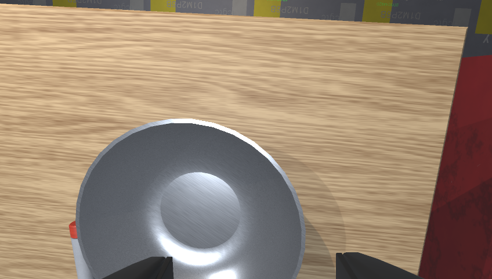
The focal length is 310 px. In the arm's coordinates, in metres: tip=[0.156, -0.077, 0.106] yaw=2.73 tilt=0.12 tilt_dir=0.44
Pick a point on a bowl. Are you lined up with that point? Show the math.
Bowl: at (190, 205)
Going straight down, the gripper lands at: (265, 167)
Error right in the image ~ -0.068 m
Error up in the image ~ -0.042 m
Image right, in the arm's axes = (cos(yaw), sin(yaw)) = (cos(2.73), sin(2.73)) = (-0.916, 0.400)
Image up, in the arm's axes = (-sin(yaw), cos(yaw)) = (-0.400, -0.916)
Move = error right * image right + error up * image up = -0.068 * (-0.916, 0.400) + (-0.042) * (-0.400, -0.916) = (0.079, 0.011) m
Target = tip + move = (0.156, -0.077) + (0.079, 0.011) = (0.235, -0.066) m
Distance to move = sqrt(0.079**2 + 0.011**2) = 0.080 m
Lined up (within 0.02 m)? 0.080 >= 0.02, so no
